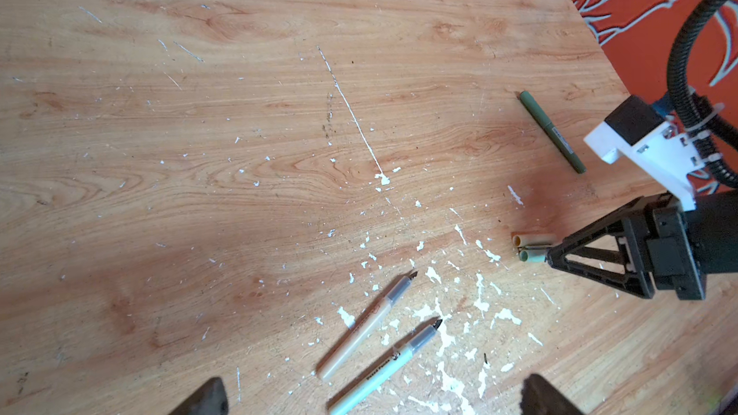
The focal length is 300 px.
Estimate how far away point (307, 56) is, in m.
0.35
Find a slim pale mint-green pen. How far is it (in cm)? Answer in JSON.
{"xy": [391, 363], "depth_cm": 24.9}
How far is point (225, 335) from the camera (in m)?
0.23
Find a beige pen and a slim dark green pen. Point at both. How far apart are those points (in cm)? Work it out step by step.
Beige pen: pixel (370, 322), depth: about 25.7 cm
Slim dark green pen: pixel (526, 98), depth: about 43.5 cm
Offset across the image: about 33.9 cm
Depth offset = 43.5 - 25.7 = 17.8 cm
Total distance = sqrt(offset across the image^2 + depth offset^2) = sqrt(33.9^2 + 17.8^2) = 38.3 cm
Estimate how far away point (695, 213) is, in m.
0.22
